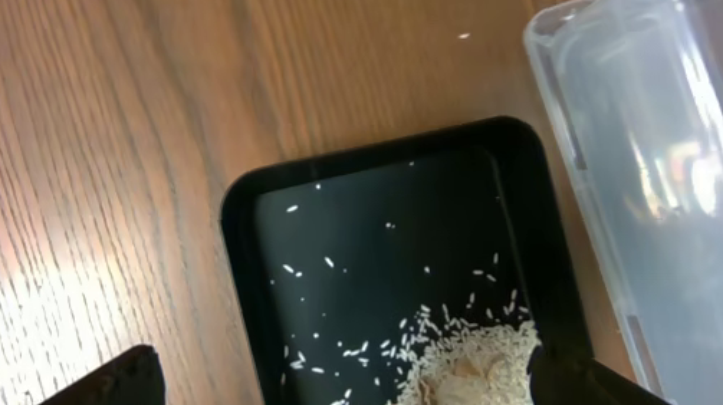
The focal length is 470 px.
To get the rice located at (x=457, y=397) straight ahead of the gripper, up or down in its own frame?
In the gripper frame, pointing straight at the rice located at (x=457, y=397) requires the gripper to move down.

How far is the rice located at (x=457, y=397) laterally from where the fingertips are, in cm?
I'd say 7.0 cm right.

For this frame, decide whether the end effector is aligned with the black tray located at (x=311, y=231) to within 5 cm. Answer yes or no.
no

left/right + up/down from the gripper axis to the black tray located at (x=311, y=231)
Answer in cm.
The alignment correction needed for the black tray located at (x=311, y=231) in the gripper's frame is 2.0 cm left and 6.7 cm down.

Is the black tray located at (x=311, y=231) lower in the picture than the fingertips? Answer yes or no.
No.

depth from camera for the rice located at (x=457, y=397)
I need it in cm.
Somewhere near 28.5 cm.

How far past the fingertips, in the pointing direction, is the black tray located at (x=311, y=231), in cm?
The black tray located at (x=311, y=231) is 17.4 cm ahead.

